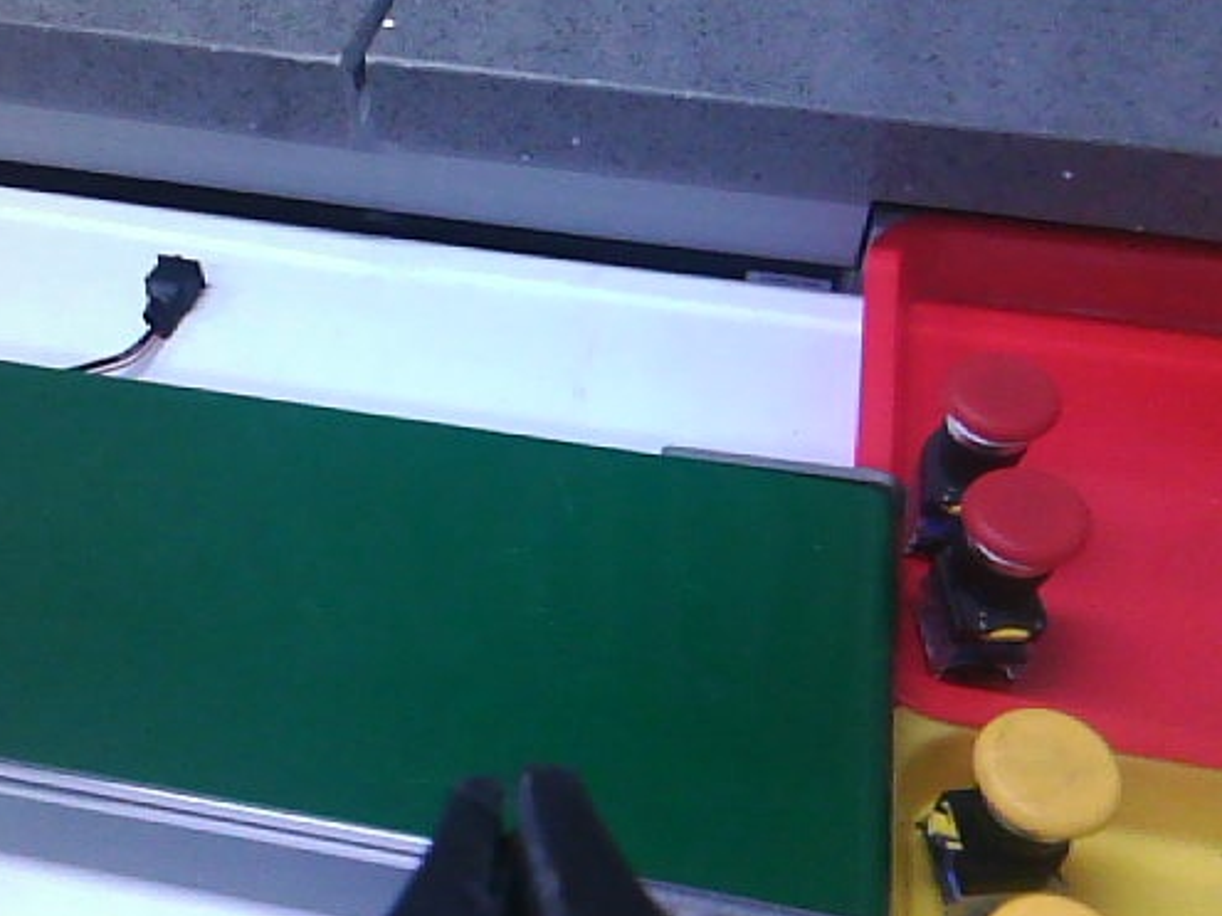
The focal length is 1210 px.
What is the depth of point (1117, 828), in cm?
39.4
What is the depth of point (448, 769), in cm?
33.9
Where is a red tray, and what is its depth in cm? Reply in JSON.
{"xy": [1168, 344], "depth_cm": 52.8}
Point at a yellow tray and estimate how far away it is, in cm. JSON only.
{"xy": [1196, 867], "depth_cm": 38.6}
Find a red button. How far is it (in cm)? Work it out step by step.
Pixel: (1025, 517)
Edges: (983, 477), (1065, 559)
Size in the image = √((1065 - 983)² + (559 - 477)²) = 116 px
True size ≈ 3.5 cm
Distance = focal length × true size / size in the image = 1210 × 3.5 / 116 = 36.5 cm
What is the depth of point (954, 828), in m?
0.359
